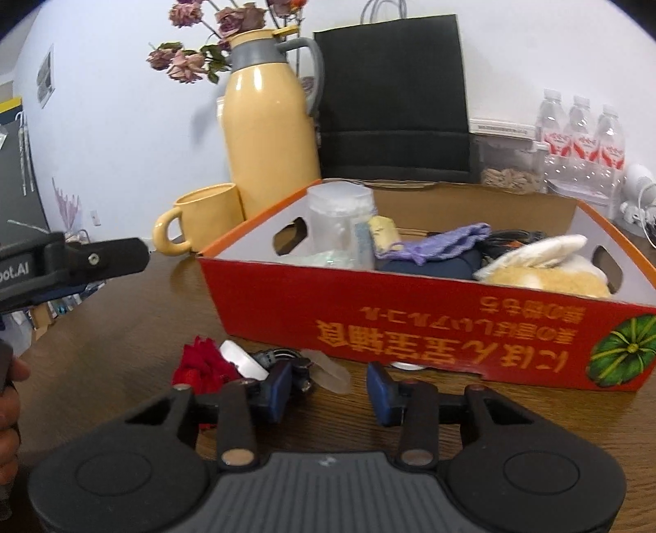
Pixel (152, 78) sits 0.650 metres from the camera.
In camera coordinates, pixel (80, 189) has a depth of 1.141 metres.
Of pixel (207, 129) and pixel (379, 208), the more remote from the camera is pixel (207, 129).
